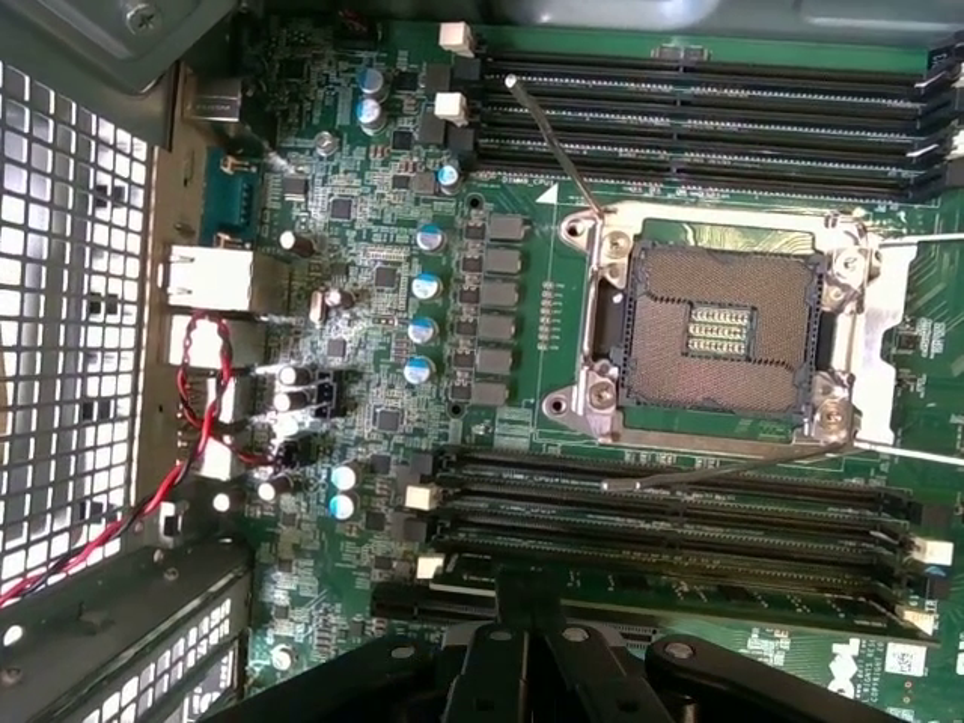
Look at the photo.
Relative to the camera, what is the 3D location of the bare CPU socket? Give three values in centimetres along the axes x forward, y left, z up.
(18.4, -7.5, 1.3)
Locate the ram in 3D relative to the camera. Output x, y, z in centimetres, where the axes are x forward, y left, z up.
(18.1, -6.1, -6.6)
